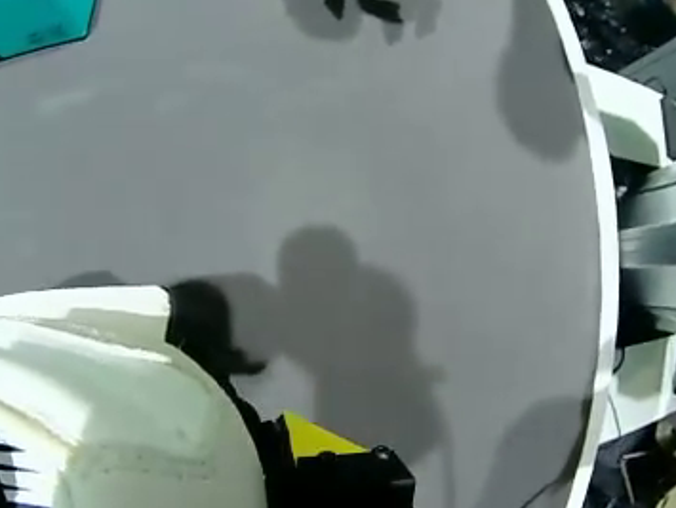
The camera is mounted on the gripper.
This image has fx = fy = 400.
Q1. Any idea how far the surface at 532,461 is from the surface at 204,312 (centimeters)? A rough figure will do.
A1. My estimate is 42 cm.

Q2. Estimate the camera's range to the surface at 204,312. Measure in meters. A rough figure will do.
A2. About 0.36 m from the camera.

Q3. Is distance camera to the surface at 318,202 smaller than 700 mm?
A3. yes

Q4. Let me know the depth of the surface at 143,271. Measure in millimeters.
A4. Around 348 mm.

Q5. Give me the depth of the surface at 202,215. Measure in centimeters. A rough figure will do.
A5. The depth is 36 cm.

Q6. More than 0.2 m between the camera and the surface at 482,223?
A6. yes

